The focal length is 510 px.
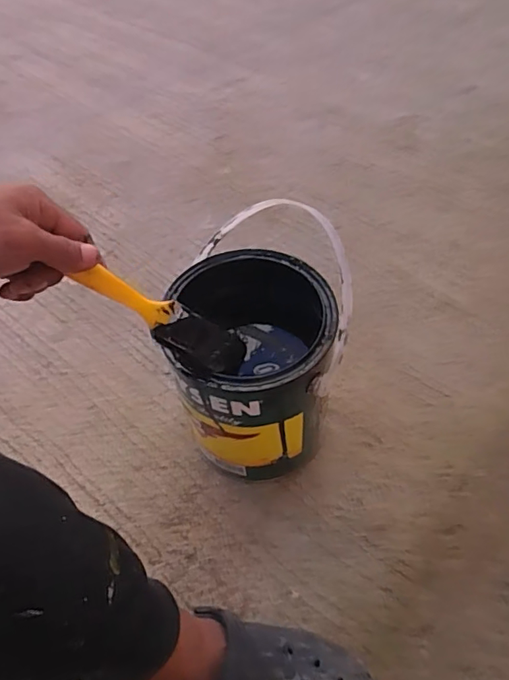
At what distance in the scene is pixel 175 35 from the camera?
118.8 cm

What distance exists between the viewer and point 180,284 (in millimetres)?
508

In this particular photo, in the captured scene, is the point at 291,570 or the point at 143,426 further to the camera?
the point at 143,426

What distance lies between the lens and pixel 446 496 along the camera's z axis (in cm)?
57.2

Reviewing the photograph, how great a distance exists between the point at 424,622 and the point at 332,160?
2.355 ft

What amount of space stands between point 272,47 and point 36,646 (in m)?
1.207

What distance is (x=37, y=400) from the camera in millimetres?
669

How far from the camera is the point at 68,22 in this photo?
1.274 meters

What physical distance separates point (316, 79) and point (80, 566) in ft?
3.430

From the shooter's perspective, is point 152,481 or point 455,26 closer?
point 152,481

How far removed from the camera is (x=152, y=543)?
559 mm

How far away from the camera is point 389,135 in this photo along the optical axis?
3.095 feet

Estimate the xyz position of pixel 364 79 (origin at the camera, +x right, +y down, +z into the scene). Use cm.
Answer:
(22.5, -53.3, 105.6)

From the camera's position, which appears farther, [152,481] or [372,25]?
[372,25]

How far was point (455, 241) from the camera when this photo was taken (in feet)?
2.597

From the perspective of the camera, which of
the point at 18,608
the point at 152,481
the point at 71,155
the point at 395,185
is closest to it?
the point at 18,608

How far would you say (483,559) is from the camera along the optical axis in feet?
1.788

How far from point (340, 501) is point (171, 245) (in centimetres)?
47.0

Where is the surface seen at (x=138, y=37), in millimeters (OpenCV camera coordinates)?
(-270, -705, 1201)

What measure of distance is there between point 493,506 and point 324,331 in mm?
300

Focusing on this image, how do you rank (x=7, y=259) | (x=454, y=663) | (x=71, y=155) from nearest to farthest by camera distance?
(x=7, y=259), (x=454, y=663), (x=71, y=155)

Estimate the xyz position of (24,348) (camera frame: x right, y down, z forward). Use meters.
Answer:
(-0.321, 0.012, 0.719)

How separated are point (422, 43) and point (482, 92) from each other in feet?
0.683
